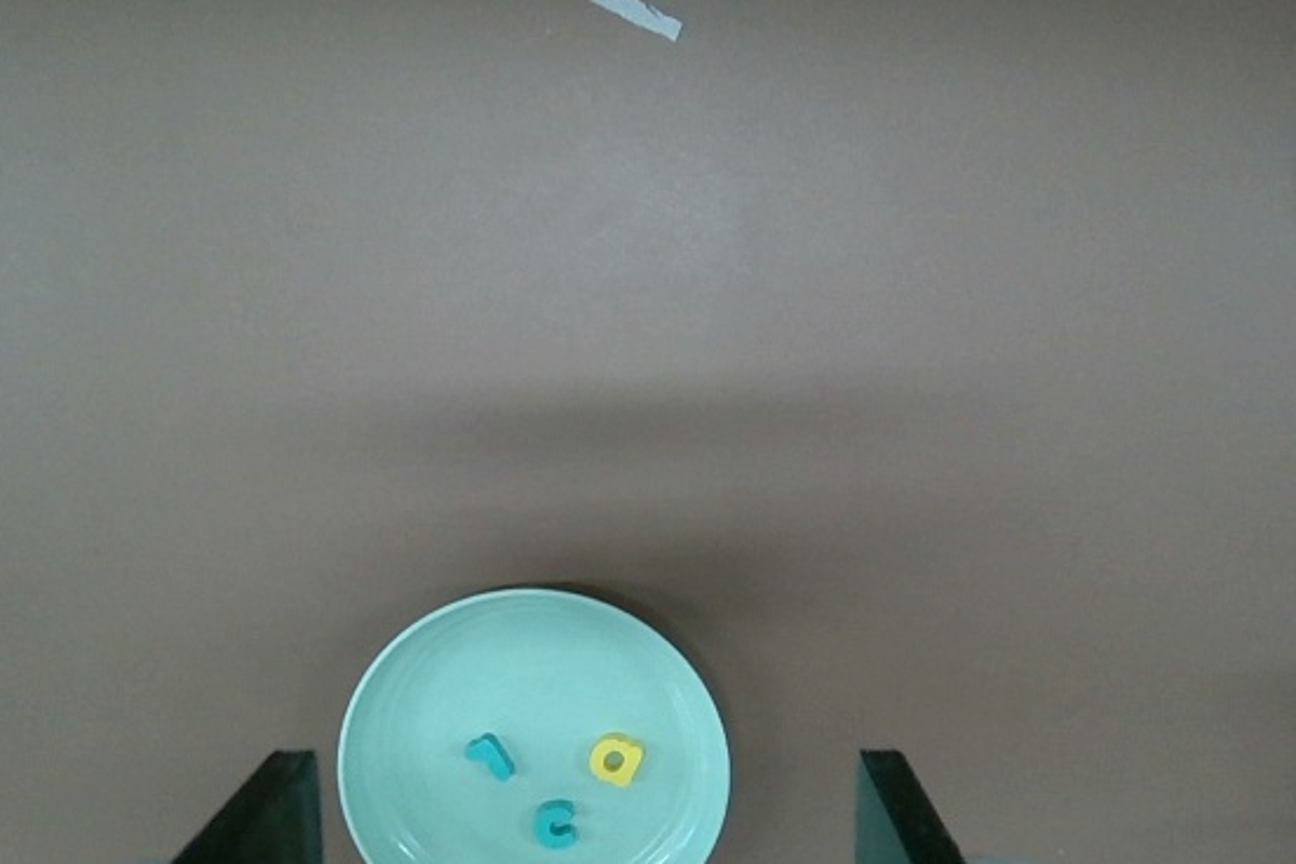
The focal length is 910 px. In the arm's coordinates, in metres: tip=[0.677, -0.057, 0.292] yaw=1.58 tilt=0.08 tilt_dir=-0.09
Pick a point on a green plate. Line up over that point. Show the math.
Green plate: at (419, 804)
Going straight down, the gripper lands at: (632, 450)
Error right in the image ≈ -0.118 m
Error up in the image ≈ -0.186 m
Image right, in the arm's axes = (cos(yaw), sin(yaw)) = (cos(1.58), sin(1.58)) = (-0.009, 1.000)
Image up, in the arm's axes = (-sin(yaw), cos(yaw)) = (-1.000, -0.009)
Move = error right · image right + error up · image up = -0.118 · (-0.009, 1.000) + (-0.186) · (-1.000, -0.009) = (0.187, -0.116) m
Goal = tip + move = (0.677, -0.057) + (0.187, -0.116) = (0.864, -0.173) m
Distance to move = √(0.187² + (-0.116)²) = 0.220 m
Lined up before moving (within 0.02 m)? 0.220 ≥ 0.02, so no
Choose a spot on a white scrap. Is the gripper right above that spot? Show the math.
White scrap: at (630, 12)
Going straight down, the gripper lands at: (632, 450)
Error right in the image ≈ 0.005 m
Error up in the image ≈ 0.210 m
Image right, in the arm's axes = (cos(yaw), sin(yaw)) = (cos(1.58), sin(1.58)) = (-0.009, 1.000)
Image up, in the arm's axes = (-sin(yaw), cos(yaw)) = (-1.000, -0.009)
Move = error right · image right + error up · image up = 0.005 · (-0.009, 1.000) + 0.210 · (-1.000, -0.009) = (-0.210, 0.003) m
Goal = tip + move = (0.677, -0.057) + (-0.210, 0.003) = (0.467, -0.054) m
Distance to move = √((-0.210)² + 0.003²) = 0.210 m
Lined up (within 0.02 m)? 0.210 ≥ 0.02, so no
